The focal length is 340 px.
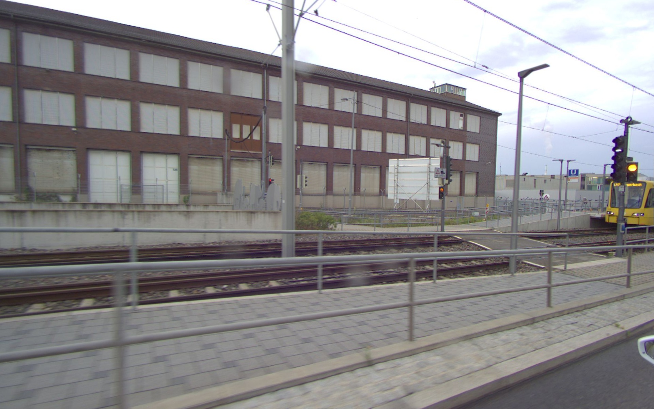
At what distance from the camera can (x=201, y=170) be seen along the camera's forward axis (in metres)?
33.9

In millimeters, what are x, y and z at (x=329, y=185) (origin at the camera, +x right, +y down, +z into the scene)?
(37, -2473, 40673)

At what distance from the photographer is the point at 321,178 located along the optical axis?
4061 cm

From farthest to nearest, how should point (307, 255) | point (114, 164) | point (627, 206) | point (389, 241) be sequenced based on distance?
1. point (114, 164)
2. point (627, 206)
3. point (389, 241)
4. point (307, 255)

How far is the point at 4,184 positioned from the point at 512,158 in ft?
119

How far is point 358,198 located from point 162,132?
23.4 meters

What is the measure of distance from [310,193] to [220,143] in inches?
455

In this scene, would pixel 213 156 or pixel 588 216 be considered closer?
pixel 588 216

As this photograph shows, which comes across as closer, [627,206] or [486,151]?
[627,206]

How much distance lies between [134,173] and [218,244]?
25.2 metres

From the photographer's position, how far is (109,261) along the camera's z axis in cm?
806

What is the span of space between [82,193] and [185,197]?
8256mm

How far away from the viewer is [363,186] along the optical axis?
4368 centimetres

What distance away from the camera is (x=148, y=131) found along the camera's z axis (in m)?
31.2

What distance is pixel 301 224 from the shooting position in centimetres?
1429

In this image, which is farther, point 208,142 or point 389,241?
point 208,142

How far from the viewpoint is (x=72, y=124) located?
94.0ft

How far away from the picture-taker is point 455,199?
44307 mm

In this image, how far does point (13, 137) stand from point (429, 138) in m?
45.9

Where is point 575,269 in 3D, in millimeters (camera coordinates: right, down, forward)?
(6084, 1477, 8290)

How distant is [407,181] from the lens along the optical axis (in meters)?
25.7

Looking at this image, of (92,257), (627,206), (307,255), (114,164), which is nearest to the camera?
(92,257)

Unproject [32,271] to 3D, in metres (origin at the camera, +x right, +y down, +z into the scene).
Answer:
(-6.36, 1.33, 7.17)
